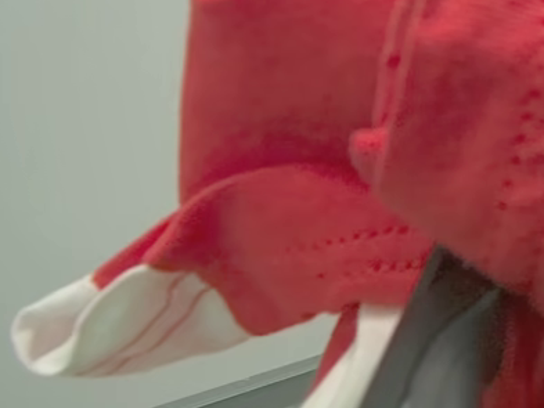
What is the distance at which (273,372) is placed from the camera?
0.951 meters

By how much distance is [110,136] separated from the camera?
0.790 metres

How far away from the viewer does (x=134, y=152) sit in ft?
2.633

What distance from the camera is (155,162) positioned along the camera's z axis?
0.811m

